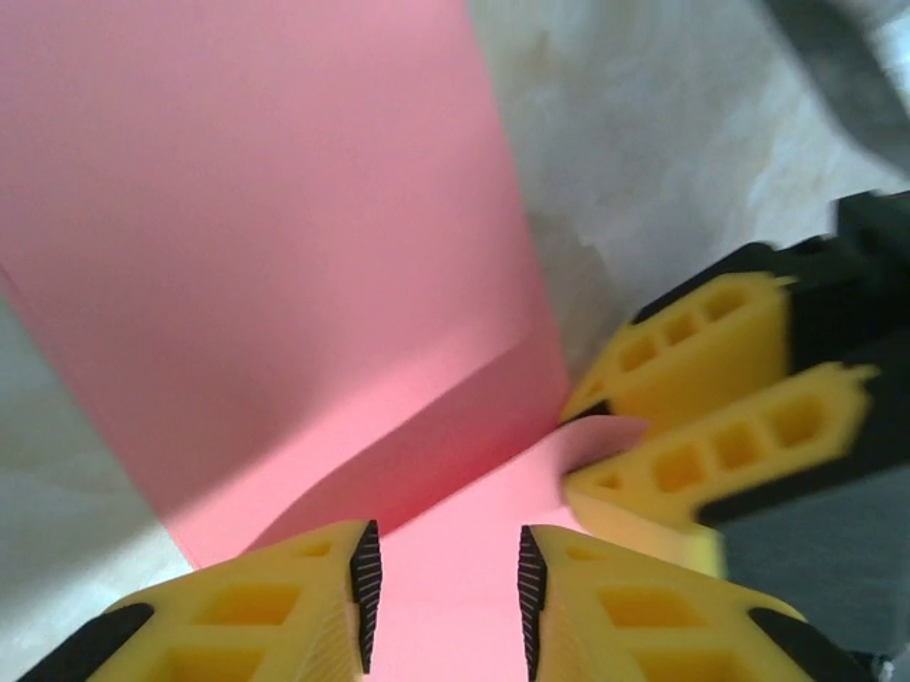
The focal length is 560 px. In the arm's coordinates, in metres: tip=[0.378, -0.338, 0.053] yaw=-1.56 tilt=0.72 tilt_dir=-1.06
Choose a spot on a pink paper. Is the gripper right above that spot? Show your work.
Pink paper: at (266, 255)
Going straight down, the gripper lands at: (350, 484)
Gap right in the image: about -0.016 m
Gap up in the image: about 0.049 m
Image right, in the arm's axes = (cos(yaw), sin(yaw)) = (cos(-1.56), sin(-1.56)) = (0.011, -1.000)
Image up, in the arm's axes = (-sin(yaw), cos(yaw)) = (1.000, 0.011)
Move = gap right * image right + gap up * image up = -0.016 * (0.011, -1.000) + 0.049 * (1.000, 0.011) = (0.049, 0.017) m
New position = tip + move = (0.378, -0.338) + (0.049, 0.017) = (0.427, -0.321) m
Length of the move = sqrt(0.049^2 + 0.017^2) = 0.052 m
Lined up (within 0.02 m)? 0.052 >= 0.02, so no
